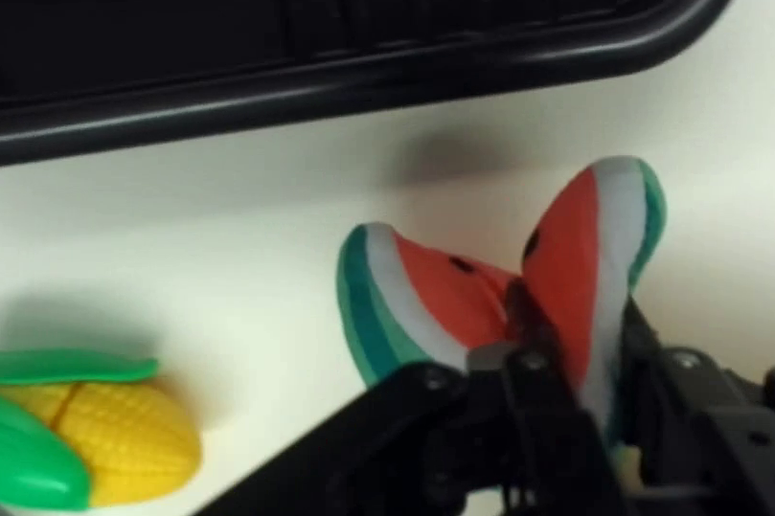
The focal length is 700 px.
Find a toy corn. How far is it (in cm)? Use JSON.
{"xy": [47, 427], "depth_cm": 19.2}
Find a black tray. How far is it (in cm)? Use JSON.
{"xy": [56, 25], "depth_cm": 20.0}
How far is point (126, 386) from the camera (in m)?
0.21
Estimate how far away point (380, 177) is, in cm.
21.2
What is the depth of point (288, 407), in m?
0.23
